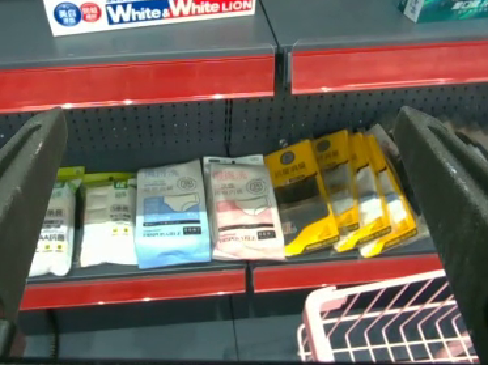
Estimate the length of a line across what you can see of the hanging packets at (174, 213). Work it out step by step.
True size ≈ 11.6 cm
Edge pixels: (136, 218), (205, 210)
Size in pixels = √((205 − 136)² + (218 − 210)²) = 69 px
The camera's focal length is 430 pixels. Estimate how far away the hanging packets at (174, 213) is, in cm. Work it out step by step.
Distance = focal length × true size / size in pixels = 430 × 11.6 / 69 = 72.3 cm
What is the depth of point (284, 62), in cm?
39.5
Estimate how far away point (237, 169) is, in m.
0.80
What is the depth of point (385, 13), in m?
0.44
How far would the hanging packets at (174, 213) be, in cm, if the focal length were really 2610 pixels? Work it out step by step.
Distance = focal length × true size / size in pixels = 2610 × 11.6 / 69 = 438.8 cm
